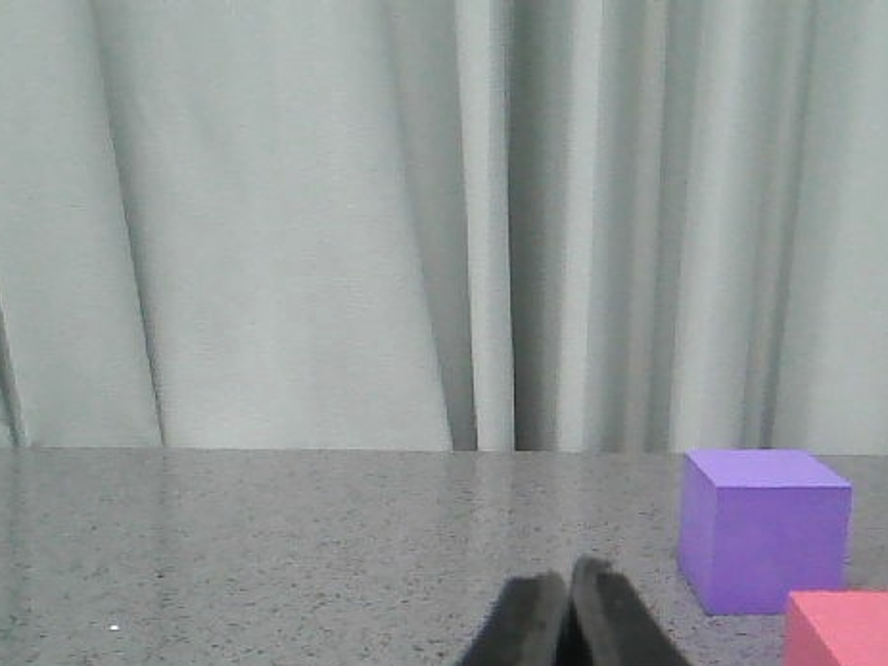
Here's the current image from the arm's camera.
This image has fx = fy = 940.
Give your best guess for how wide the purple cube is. 79 millimeters
